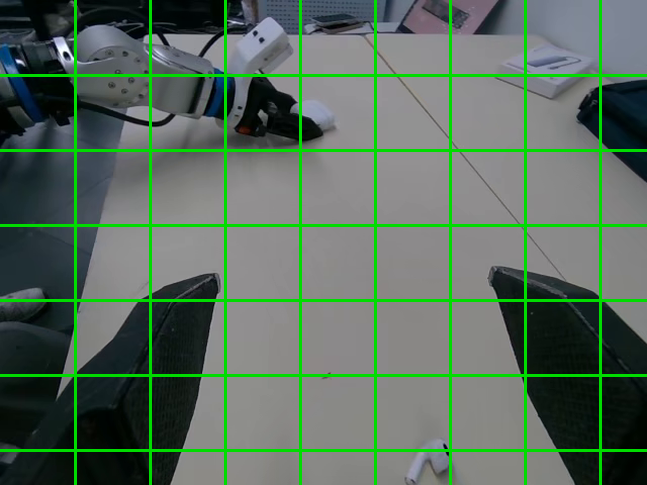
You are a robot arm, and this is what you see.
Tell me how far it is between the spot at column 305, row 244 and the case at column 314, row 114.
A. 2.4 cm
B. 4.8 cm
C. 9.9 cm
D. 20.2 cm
D. 20.2 cm
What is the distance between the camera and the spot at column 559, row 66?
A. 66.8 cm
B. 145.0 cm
A. 66.8 cm
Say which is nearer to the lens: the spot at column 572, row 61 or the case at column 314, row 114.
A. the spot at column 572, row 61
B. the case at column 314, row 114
B. the case at column 314, row 114
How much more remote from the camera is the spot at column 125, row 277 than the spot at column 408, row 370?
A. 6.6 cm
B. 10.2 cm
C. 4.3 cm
C. 4.3 cm
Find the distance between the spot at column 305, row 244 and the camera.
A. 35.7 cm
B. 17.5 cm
A. 35.7 cm
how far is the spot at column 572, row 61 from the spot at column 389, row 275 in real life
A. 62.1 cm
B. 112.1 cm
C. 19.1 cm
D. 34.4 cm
A. 62.1 cm
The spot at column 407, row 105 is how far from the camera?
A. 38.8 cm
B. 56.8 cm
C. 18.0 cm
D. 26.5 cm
B. 56.8 cm
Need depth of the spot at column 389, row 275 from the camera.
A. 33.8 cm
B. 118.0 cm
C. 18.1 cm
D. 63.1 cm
A. 33.8 cm
